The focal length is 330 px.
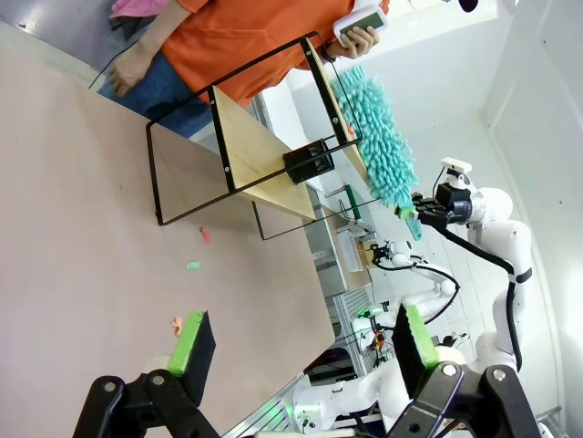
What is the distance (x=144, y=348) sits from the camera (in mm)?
405

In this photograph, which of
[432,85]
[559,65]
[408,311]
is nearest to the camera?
[408,311]

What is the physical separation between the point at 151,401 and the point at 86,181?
0.428 m

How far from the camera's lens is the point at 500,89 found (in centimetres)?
282.0

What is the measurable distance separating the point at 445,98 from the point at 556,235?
1915 millimetres

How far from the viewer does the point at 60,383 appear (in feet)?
0.872

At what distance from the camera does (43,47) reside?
116.3 cm

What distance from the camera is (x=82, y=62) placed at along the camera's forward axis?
145.2 cm

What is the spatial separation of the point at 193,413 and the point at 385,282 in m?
4.141

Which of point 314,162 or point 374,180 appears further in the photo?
point 314,162

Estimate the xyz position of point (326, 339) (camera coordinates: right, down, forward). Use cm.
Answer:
(9.8, 36.1, 109.6)

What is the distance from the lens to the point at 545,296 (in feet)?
10.793

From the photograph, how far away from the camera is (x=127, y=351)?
1.231 ft

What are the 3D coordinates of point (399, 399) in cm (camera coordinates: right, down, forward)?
(29.4, 47.4, 84.4)

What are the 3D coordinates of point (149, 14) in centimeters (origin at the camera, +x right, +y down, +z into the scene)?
(-105.2, -156.8, 179.5)

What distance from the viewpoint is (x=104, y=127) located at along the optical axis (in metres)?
0.462

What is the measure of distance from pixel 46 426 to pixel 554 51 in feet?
9.521

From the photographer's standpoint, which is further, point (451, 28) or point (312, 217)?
point (451, 28)

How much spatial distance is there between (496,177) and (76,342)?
441.8 centimetres

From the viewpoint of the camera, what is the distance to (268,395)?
2.093 ft

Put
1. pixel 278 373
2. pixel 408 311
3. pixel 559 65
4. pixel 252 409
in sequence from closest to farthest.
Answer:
pixel 408 311
pixel 252 409
pixel 278 373
pixel 559 65

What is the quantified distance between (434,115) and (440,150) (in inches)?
23.01

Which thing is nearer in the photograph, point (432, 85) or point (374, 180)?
point (374, 180)
